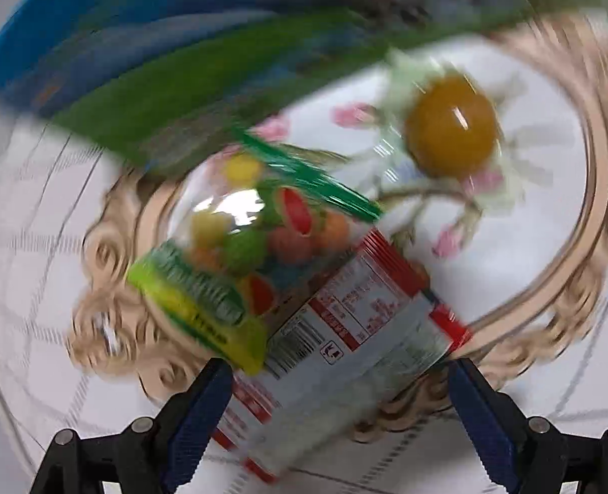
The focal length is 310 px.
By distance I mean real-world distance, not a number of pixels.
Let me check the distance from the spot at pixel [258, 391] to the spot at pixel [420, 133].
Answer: I get 127 mm.
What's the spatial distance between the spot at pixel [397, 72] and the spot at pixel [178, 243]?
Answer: Around 123 mm.
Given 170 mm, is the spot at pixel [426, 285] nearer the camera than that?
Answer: Yep
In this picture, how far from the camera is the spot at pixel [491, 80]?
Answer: I'd say 106 mm.
